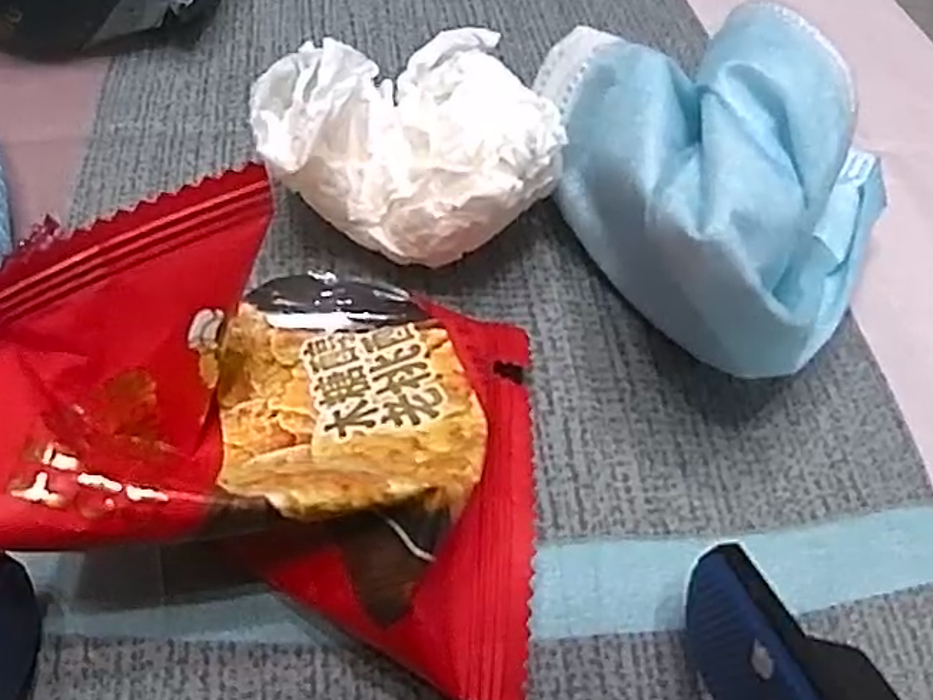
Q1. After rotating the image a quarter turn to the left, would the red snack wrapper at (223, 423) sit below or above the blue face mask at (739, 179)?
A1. below

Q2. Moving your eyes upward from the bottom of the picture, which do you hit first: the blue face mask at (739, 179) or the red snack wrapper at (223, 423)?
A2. the red snack wrapper

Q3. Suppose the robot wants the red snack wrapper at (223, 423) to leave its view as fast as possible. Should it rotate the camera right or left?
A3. right

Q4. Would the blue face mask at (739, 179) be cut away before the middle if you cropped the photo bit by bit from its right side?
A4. yes

